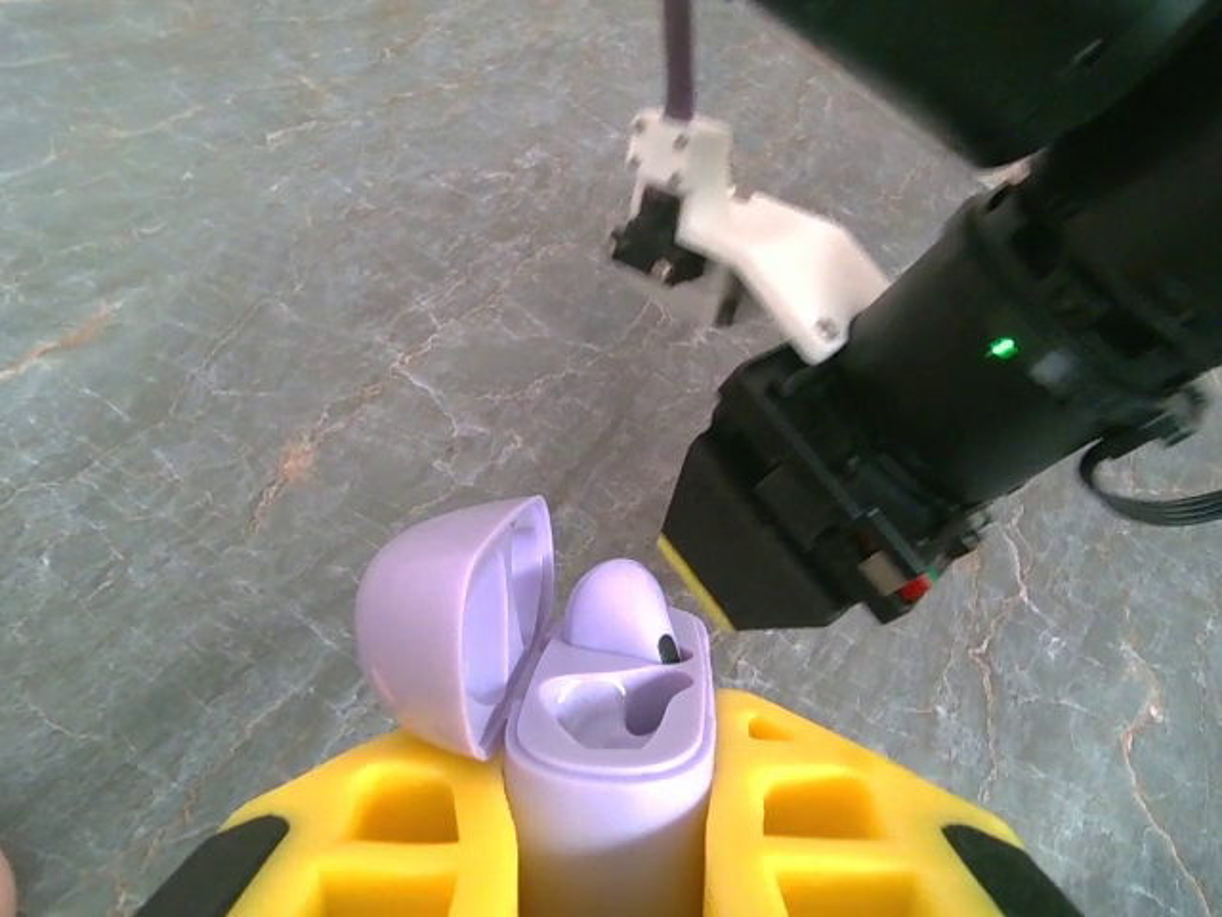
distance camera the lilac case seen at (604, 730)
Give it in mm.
Roughly 77 mm.

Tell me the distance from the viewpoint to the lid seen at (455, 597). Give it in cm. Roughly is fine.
The depth is 7 cm.

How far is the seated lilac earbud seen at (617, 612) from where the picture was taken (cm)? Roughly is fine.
9 cm or so.

